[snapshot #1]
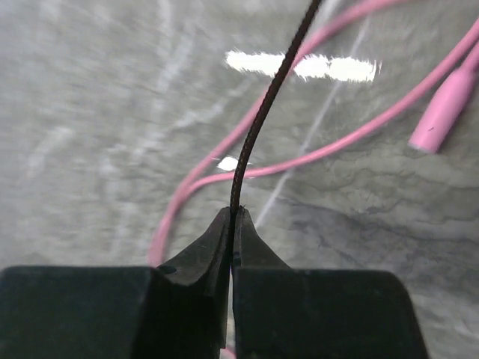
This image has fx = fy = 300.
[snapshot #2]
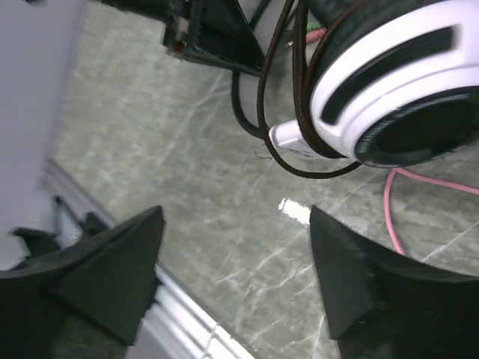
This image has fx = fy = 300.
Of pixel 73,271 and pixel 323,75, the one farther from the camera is pixel 323,75.
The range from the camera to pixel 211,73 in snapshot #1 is 17.8 cm.
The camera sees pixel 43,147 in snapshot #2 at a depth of 58.8 cm.
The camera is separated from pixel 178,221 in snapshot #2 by 38.9 cm.
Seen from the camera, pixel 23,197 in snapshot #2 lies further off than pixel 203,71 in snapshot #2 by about 23.2 cm.
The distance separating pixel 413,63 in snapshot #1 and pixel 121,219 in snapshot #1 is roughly 24.8 cm.
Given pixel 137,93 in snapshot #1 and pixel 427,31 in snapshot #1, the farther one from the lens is pixel 137,93 in snapshot #1.
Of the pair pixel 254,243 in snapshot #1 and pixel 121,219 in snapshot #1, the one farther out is pixel 121,219 in snapshot #1.
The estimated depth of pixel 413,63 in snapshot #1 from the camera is 12.2 cm.
